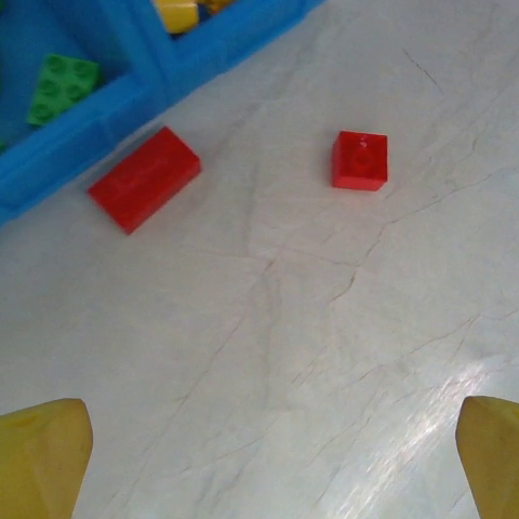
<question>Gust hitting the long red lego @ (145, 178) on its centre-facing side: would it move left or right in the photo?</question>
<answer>Left</answer>
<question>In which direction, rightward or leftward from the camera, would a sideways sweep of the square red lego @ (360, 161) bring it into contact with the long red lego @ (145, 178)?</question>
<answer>Leftward</answer>
